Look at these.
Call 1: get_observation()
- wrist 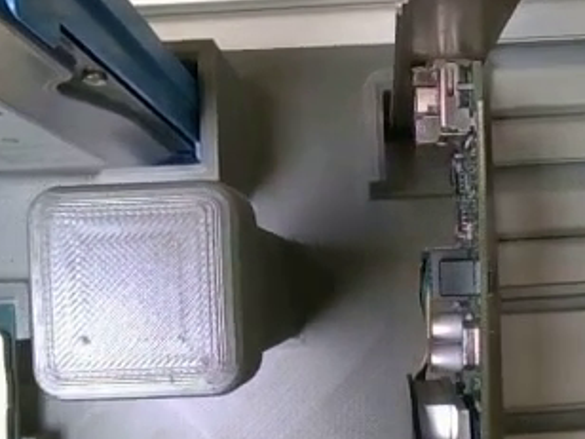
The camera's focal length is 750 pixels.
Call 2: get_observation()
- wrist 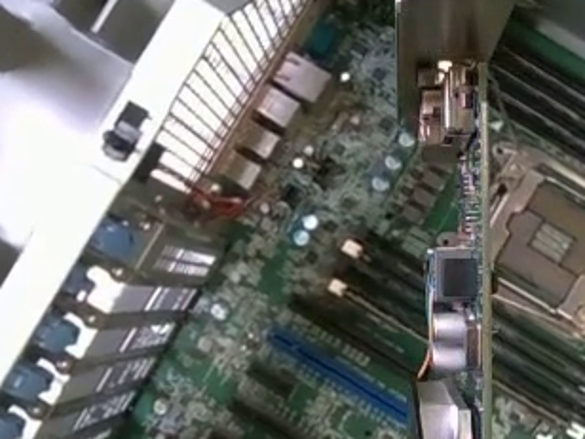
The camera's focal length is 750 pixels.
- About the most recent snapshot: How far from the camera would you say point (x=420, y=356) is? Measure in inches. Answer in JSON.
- {"value_in": 14.8}
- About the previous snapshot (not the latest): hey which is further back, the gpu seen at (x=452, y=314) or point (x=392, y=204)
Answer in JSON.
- {"value": "point (x=392, y=204)"}
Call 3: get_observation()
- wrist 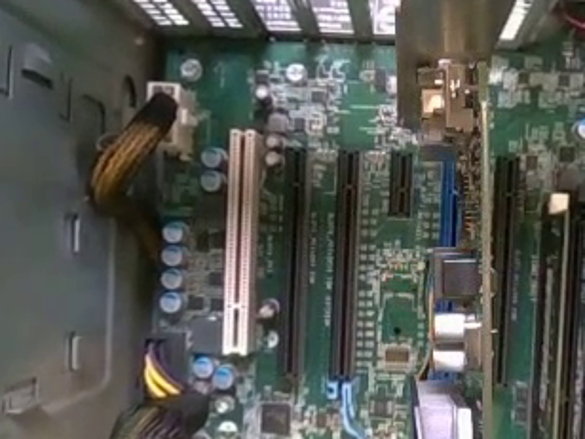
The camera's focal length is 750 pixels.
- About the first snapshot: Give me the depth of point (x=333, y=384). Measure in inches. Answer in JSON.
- {"value_in": 9.3}
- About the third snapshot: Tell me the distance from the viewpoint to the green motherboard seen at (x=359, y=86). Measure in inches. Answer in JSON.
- {"value_in": 11.7}
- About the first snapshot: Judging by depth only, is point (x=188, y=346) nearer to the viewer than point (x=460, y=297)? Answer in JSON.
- {"value": true}
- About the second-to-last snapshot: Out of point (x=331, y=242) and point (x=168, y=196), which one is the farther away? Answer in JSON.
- {"value": "point (x=331, y=242)"}
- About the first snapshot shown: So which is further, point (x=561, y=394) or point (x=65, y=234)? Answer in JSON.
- {"value": "point (x=561, y=394)"}
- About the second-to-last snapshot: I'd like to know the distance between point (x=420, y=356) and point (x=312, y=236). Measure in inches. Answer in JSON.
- {"value_in": 3.3}
